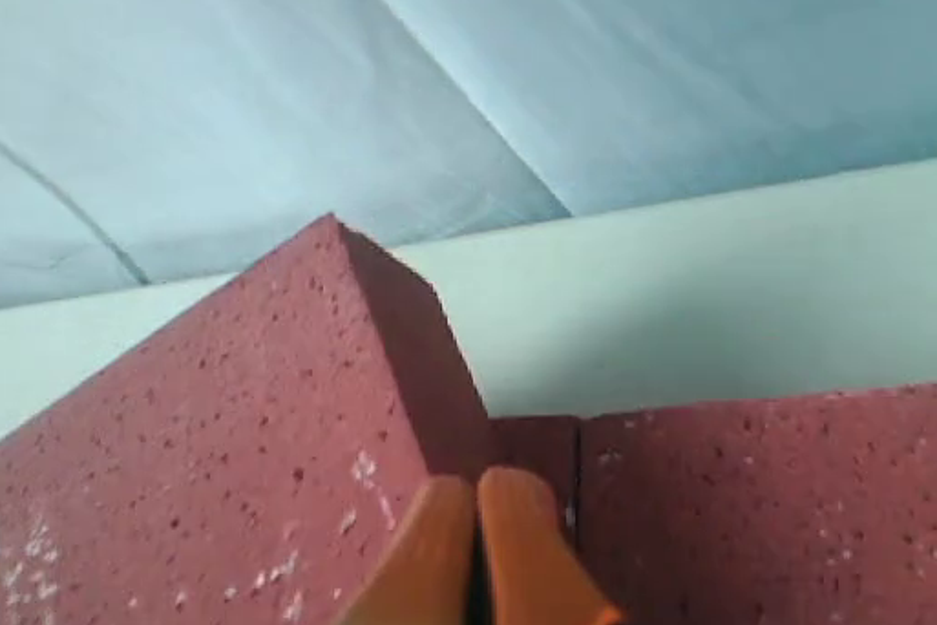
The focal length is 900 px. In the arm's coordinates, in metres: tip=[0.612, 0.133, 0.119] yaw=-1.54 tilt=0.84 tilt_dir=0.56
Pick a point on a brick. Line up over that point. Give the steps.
Brick: pixel (125, 569)
Where the gripper would land: (684, 580)
Gap right in the picture ≈ -0.115 m
Gap up in the picture ≈ 0.002 m
Picture right, in the arm's axes = (cos(yaw), sin(yaw)) = (cos(-1.54), sin(-1.54)) = (0.031, -1.000)
Picture up, in the arm's axes = (-sin(yaw), cos(yaw)) = (1.000, 0.031)
Move = gap right * picture right + gap up * picture up = -0.115 * (0.031, -1.000) + 0.002 * (1.000, 0.031) = (-0.002, 0.115) m
New position = tip + move = (0.612, 0.133) + (-0.002, 0.115) = (0.610, 0.248) m
Distance to move = sqrt((-0.002)^2 + 0.115^2) = 0.115 m
Already lined up (within 0.02 m)? 0.115 >= 0.02, so no
